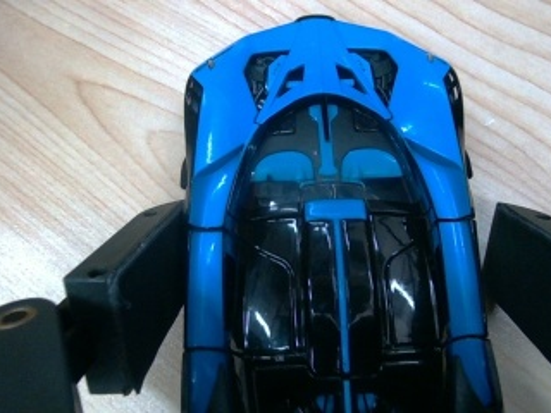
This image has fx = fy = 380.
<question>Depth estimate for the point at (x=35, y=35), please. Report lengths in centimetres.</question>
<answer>Close to 12.9 centimetres.</answer>
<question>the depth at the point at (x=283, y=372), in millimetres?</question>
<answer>About 66 millimetres from the camera.</answer>
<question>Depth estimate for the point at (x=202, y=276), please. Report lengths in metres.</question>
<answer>It's roughly 0.073 metres from the lens.</answer>
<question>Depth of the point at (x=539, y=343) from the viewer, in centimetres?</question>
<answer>It's roughly 7.0 centimetres from the lens.</answer>
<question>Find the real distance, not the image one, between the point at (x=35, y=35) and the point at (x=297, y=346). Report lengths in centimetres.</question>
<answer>Just about 13.3 centimetres.</answer>
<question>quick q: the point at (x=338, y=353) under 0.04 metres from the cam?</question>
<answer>no</answer>
